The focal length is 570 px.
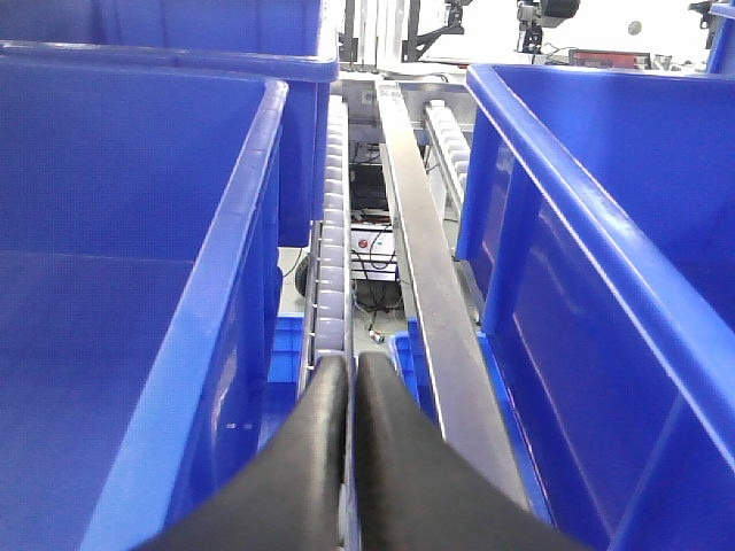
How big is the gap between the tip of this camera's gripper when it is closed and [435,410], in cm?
21.6

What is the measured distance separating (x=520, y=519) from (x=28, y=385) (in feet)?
1.199

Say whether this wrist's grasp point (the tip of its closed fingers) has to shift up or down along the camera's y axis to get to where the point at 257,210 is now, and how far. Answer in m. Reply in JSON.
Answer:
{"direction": "up", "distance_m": 0.048}

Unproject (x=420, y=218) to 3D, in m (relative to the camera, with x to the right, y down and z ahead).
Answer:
(0.061, -0.031, 0.527)

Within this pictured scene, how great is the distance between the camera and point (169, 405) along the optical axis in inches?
5.67

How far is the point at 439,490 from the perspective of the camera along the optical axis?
70 mm

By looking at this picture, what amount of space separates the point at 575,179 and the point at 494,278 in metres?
0.141

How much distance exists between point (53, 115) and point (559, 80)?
0.371m

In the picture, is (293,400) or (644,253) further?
(293,400)

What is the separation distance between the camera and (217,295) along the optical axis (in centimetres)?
18.6

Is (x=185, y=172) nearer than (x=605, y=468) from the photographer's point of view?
No

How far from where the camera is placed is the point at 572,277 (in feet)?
0.929

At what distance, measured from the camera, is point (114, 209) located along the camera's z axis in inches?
17.46

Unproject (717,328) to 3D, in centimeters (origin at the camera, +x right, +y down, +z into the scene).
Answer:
(10.6, 2.3, 16.7)

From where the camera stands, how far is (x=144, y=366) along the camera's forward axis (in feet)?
1.212

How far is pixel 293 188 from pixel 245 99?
0.102m

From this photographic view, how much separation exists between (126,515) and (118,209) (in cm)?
36.5

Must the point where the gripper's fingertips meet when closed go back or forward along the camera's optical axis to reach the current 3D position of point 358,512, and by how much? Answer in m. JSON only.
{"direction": "back", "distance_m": 0.019}

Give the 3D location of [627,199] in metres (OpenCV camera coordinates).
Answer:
(0.230, -0.044, 0.479)

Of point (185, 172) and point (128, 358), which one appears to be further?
point (185, 172)

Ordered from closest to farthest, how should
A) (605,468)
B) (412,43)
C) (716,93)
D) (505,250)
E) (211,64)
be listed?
(605,468) < (505,250) < (211,64) < (716,93) < (412,43)

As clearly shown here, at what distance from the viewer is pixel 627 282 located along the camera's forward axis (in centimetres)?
19.5

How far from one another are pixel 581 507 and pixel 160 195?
0.349 metres

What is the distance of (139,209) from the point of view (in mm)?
443

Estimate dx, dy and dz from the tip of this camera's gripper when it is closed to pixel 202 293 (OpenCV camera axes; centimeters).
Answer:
(-5.1, -1.6, 6.6)

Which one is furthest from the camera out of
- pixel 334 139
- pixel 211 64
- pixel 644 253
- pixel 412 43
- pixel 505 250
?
pixel 412 43

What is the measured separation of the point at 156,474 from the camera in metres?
0.126
